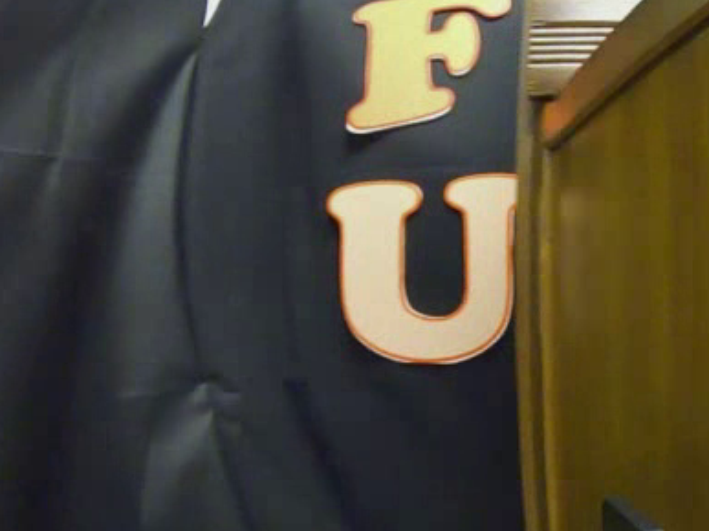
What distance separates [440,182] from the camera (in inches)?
36.24

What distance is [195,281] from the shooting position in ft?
3.196

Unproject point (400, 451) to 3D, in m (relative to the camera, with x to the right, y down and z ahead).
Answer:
(0.062, 0.352, 0.956)

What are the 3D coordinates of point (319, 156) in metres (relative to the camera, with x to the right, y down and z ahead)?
(-0.070, -0.208, 1.008)

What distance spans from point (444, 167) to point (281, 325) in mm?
414

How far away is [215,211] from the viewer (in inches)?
39.50

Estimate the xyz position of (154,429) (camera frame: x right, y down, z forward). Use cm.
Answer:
(-34.1, 26.5, 87.2)

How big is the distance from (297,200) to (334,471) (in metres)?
0.536

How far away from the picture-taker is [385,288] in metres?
0.940

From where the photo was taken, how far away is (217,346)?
974 millimetres

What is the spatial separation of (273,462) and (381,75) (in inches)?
30.09

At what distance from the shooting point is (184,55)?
1019 millimetres

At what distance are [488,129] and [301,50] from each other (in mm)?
420

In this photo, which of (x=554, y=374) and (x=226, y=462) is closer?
(x=554, y=374)

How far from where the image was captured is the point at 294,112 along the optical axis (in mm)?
1037

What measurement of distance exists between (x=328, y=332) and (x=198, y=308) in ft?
0.758

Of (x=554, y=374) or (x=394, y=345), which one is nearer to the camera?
(x=554, y=374)

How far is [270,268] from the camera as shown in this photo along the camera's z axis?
3.429ft

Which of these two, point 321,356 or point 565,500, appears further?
point 321,356

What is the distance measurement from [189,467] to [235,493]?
0.102 metres

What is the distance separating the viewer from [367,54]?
3.247ft
